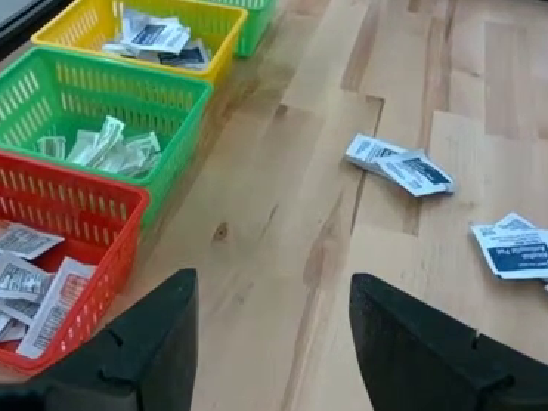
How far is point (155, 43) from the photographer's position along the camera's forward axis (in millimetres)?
400

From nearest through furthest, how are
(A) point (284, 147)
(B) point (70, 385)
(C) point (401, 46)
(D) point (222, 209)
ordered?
(B) point (70, 385) → (D) point (222, 209) → (A) point (284, 147) → (C) point (401, 46)

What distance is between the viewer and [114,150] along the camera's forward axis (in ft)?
1.145

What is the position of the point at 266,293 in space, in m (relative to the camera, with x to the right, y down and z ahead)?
(-0.005, 0.058, 0.314)

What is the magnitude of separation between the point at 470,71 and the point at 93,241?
0.410m

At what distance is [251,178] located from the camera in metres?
0.382

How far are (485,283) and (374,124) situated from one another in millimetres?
172

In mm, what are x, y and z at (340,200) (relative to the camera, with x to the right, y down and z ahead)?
(50, -4, 375)

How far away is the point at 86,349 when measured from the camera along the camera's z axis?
67mm

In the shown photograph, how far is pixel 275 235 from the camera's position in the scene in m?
0.348

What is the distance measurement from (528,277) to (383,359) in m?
0.273

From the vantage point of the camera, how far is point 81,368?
0.061 metres

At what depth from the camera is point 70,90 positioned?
0.382 meters

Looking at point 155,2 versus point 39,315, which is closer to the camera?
point 39,315

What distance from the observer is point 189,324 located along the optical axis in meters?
0.087

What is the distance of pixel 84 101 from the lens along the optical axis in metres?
0.385

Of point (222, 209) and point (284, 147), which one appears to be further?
point (284, 147)

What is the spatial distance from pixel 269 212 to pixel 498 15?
1.430 feet

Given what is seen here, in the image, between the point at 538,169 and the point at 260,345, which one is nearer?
the point at 260,345

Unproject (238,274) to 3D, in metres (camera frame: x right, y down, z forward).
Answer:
(-0.025, 0.046, 0.322)

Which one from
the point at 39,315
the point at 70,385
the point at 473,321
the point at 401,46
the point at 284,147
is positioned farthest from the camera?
the point at 401,46

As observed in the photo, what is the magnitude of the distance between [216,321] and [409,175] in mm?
192

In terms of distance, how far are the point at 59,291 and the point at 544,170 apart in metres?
0.383
